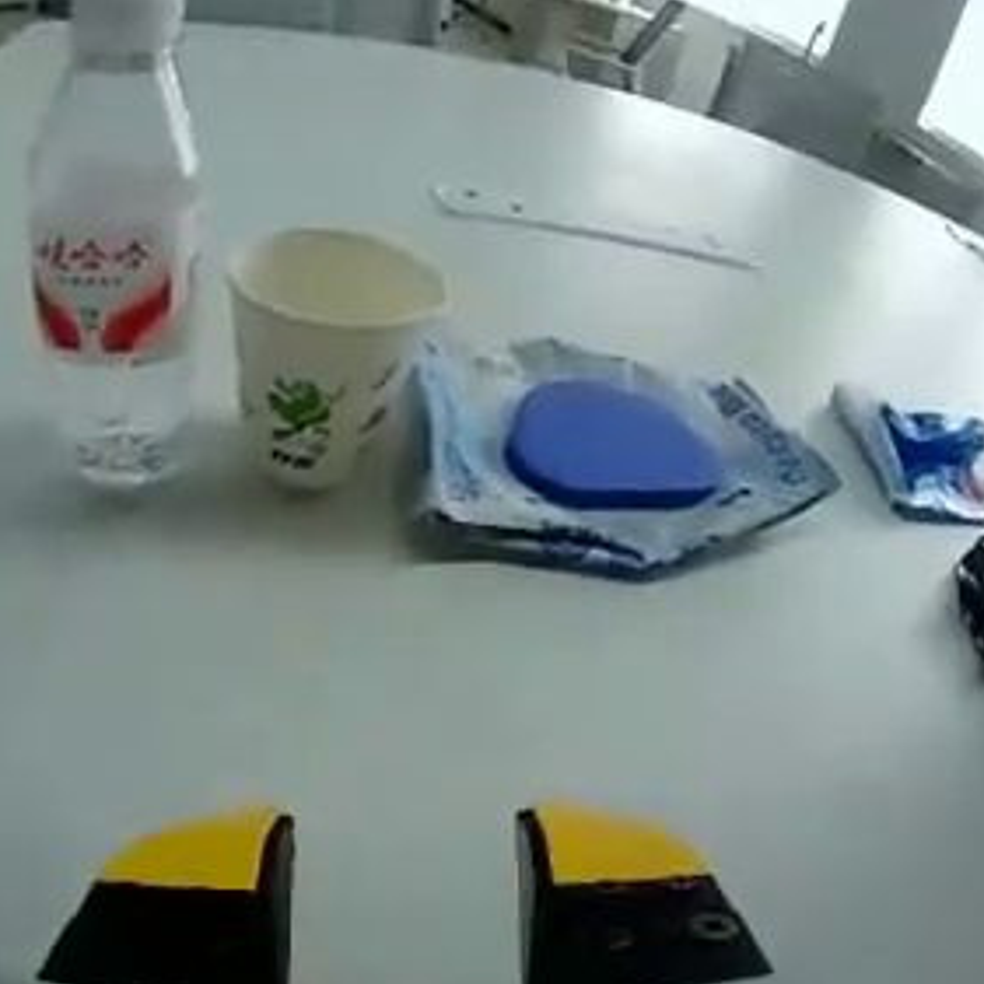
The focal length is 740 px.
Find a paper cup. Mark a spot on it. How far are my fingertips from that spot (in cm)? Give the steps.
Where the fingertips would meet: at (393, 776), depth ≈ 12.4 cm
Paper cup: at (351, 278), depth ≈ 27.3 cm
Forward = object depth - fingertip depth = 27.3 - 12.4 = 14.9 cm
Right of the fingertips ≈ -1.9 cm
Down from the fingertips ≈ -13.2 cm
Total distance = √(forward² + right² + down²) = √(14.9² + (-1.9)² + (-13.2)²) = 20.0 cm
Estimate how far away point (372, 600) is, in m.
0.252
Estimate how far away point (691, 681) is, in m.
0.255
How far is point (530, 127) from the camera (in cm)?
72.9
